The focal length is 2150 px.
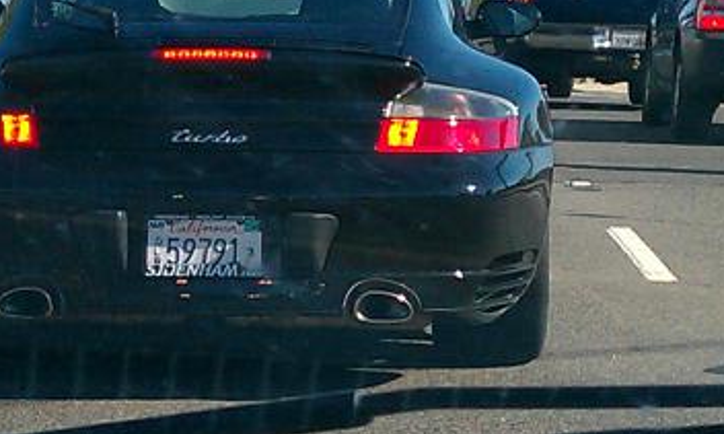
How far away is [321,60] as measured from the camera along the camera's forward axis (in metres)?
6.81

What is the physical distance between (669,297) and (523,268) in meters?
2.33

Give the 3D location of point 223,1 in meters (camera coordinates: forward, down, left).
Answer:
(8.33, -0.84, 0.54)

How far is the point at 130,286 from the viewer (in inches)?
265

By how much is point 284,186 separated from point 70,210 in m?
0.67

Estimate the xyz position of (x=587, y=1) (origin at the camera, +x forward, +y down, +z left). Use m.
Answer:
(19.03, -1.90, -1.98)

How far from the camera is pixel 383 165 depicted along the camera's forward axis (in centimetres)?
675

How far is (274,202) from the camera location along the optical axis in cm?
667

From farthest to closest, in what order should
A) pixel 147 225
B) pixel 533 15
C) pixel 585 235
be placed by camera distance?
1. pixel 585 235
2. pixel 533 15
3. pixel 147 225

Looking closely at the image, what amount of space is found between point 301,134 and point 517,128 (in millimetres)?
791

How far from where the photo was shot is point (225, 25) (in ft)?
23.5

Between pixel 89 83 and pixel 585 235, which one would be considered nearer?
pixel 89 83

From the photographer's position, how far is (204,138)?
6.72 m

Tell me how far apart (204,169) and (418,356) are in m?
1.43

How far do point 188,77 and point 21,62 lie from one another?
554mm

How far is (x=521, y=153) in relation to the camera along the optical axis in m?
7.11

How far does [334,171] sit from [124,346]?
1.51 m

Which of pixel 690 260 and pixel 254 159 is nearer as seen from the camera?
pixel 254 159

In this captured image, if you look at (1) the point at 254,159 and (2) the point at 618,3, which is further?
(2) the point at 618,3

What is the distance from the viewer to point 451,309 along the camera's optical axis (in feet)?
22.7

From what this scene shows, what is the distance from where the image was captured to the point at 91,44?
7080 mm

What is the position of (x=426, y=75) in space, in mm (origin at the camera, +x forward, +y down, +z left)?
(7004, -461, -210)

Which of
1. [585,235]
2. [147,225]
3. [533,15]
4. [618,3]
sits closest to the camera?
[147,225]
